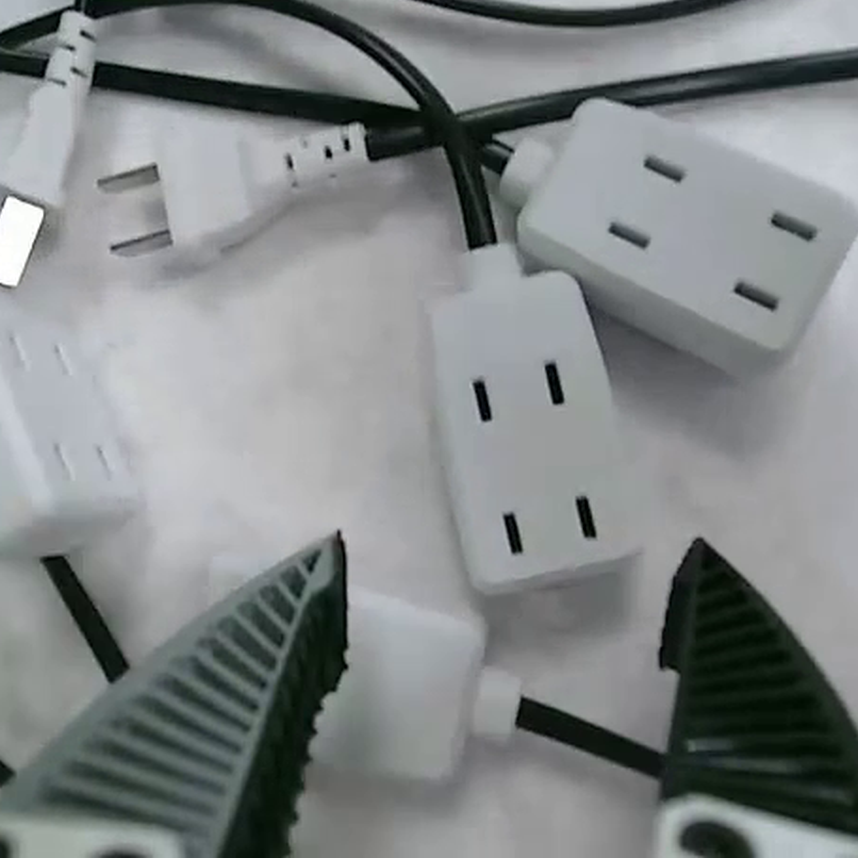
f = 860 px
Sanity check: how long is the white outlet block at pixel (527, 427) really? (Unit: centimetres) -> 5.4 centimetres
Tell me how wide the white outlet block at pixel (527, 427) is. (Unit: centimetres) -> 2.7 centimetres
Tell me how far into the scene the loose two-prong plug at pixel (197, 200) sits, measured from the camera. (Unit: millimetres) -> 144 millimetres
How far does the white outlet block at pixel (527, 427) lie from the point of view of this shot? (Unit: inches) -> 5.4 inches
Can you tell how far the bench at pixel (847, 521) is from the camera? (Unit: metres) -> 0.137 metres
